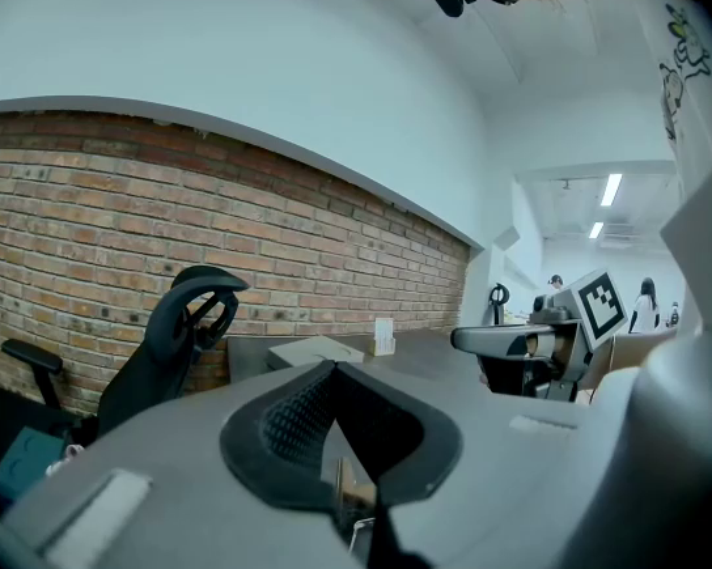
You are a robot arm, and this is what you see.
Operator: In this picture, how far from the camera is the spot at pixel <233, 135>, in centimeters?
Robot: Approx. 43.5 cm.
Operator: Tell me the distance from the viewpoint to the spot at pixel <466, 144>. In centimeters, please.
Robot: Approx. 114.9 cm.
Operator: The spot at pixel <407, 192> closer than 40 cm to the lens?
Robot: No.
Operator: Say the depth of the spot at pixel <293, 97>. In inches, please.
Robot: Approx. 17.9 in.
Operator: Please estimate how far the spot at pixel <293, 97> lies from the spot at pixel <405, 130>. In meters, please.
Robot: Approx. 0.540 m.
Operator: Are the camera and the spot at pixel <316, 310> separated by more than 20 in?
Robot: Yes.
